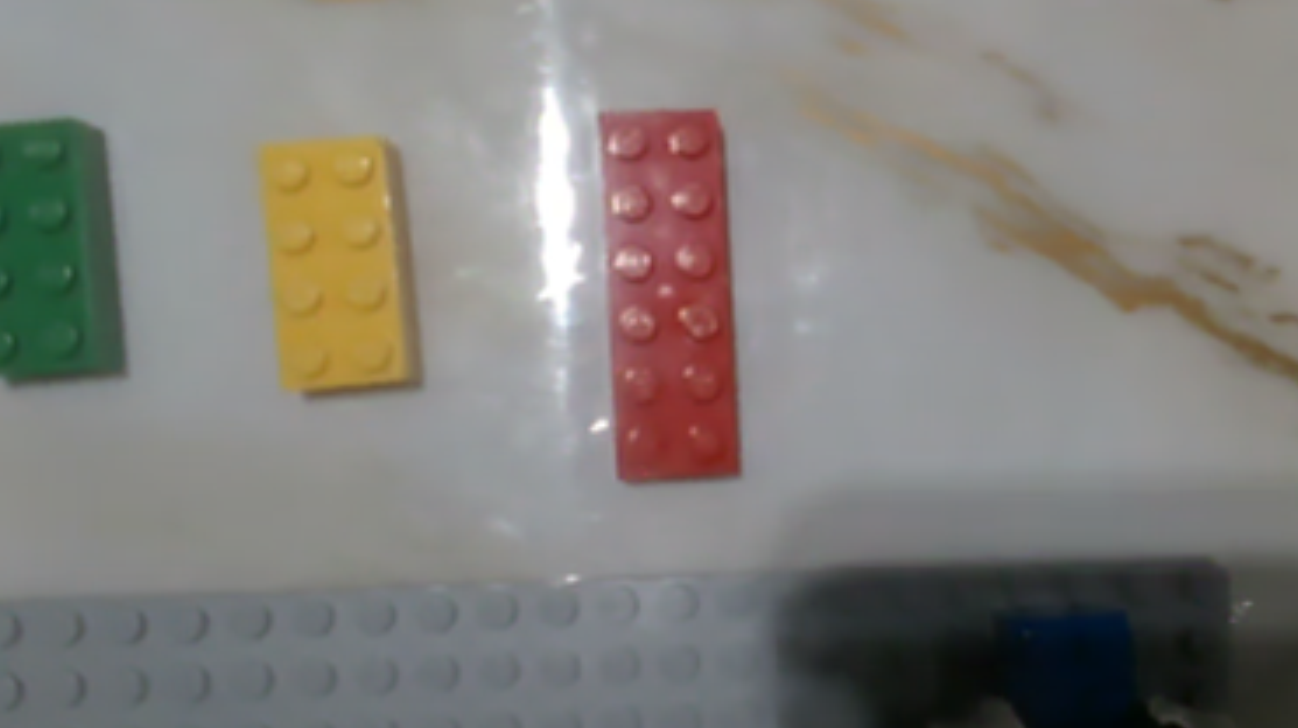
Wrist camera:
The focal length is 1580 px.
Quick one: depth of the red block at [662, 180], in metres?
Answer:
approximately 0.210 m
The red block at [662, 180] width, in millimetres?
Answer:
approximately 16 mm
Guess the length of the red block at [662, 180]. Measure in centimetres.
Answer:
approximately 4.8 cm
